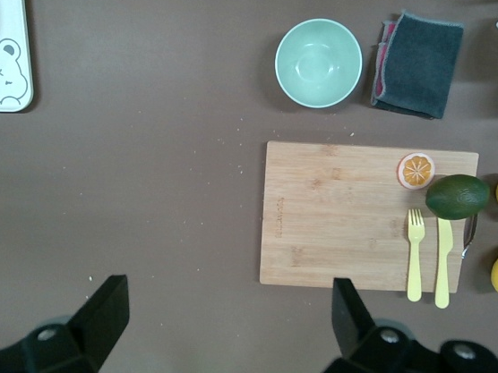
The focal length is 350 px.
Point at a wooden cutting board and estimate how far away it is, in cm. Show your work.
Position in the image: (344, 222)
Edges: (364, 289), (372, 147)
Span in the image = √((372 − 364)² + (289 − 147)²) = 142 px
Real span ≈ 23.7 cm
Distance from the camera = focal length × real span ÷ span in the image = 350 × 23.7 ÷ 142 = 58.4 cm
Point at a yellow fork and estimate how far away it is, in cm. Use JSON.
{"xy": [413, 253], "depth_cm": 55.5}
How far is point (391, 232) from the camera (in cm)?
55.3
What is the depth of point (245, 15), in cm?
51.7
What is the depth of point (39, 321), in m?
0.61
